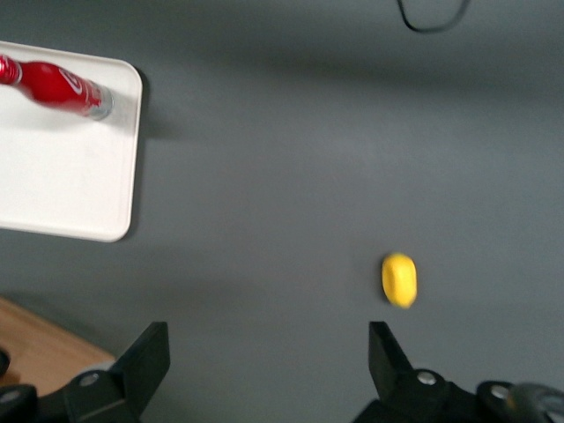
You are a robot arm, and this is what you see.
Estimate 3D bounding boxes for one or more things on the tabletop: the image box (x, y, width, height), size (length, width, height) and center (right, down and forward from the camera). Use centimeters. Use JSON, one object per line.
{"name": "yellow oval object", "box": [382, 253, 35, 55], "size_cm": [8.1, 4.7, 4.4], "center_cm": [18.2, 10.7, 53.7]}

